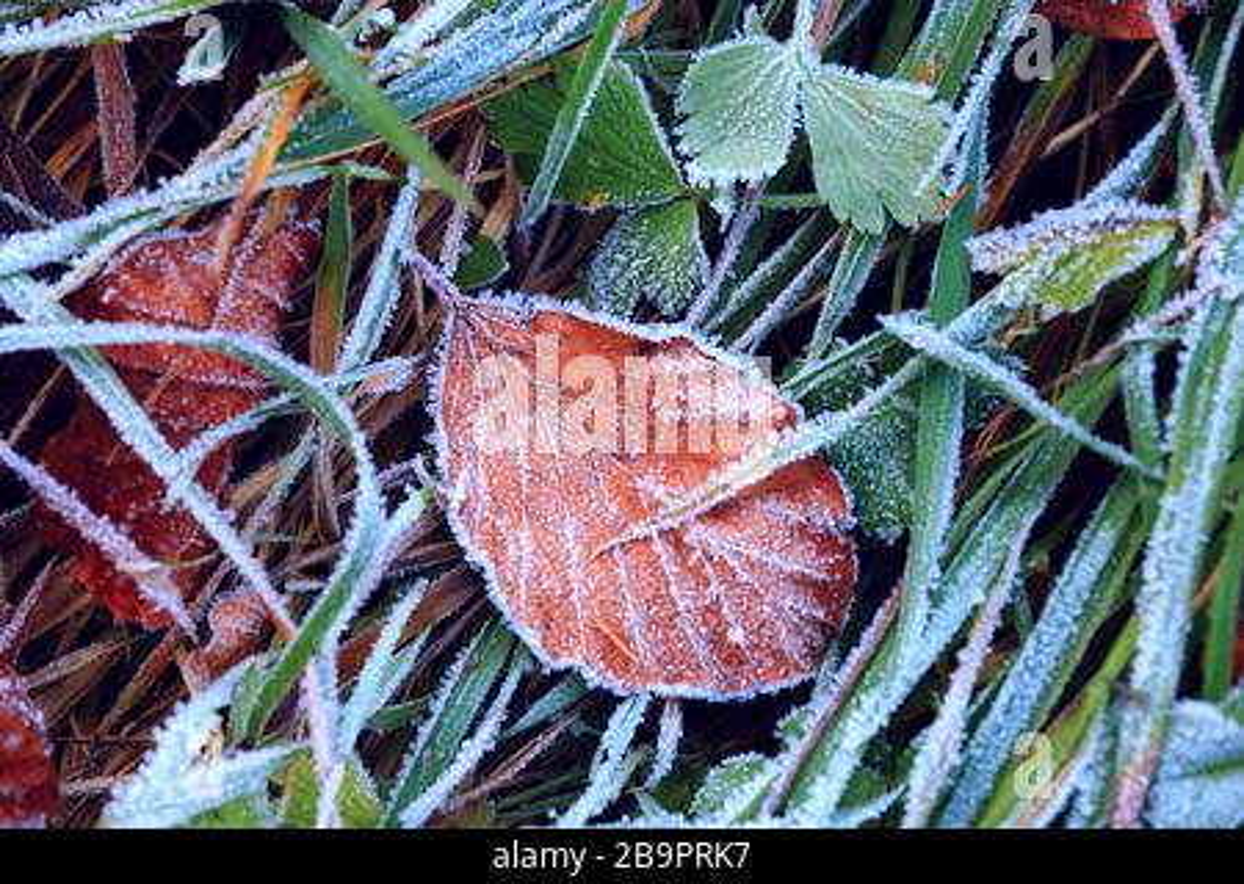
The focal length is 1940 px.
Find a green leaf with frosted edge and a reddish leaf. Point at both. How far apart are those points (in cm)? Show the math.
Green leaf with frosted edge: at (1073, 252), depth ≈ 26.6 cm
Reddish leaf: at (623, 479), depth ≈ 27.5 cm
Gap in the image plane ≈ 6.9 cm
Depth gap = 27.5 - 26.6 = 0.9 cm
Total distance = √(gap in the image plane² + depth gap²) = √(6.9² + 0.9²) = 7.0 cm
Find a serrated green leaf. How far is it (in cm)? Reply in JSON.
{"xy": [601, 142], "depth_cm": 28.0}
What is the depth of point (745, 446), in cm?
27.3
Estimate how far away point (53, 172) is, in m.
0.290
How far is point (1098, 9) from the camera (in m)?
0.277
